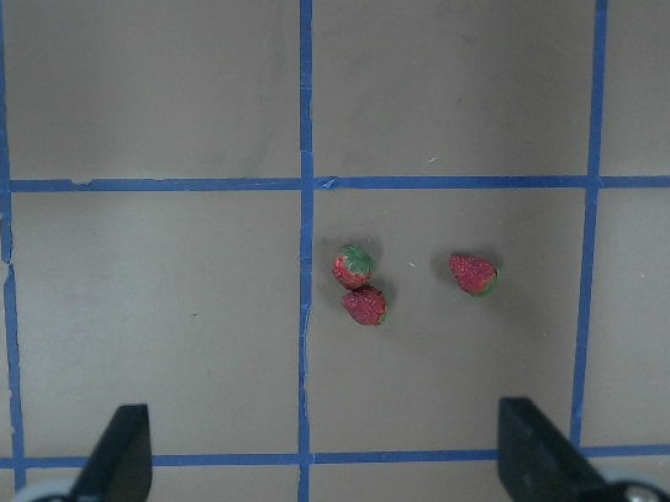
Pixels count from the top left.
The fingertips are 0.311 m off the table.
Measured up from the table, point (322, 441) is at 0.000 m.
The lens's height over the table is 0.462 m.
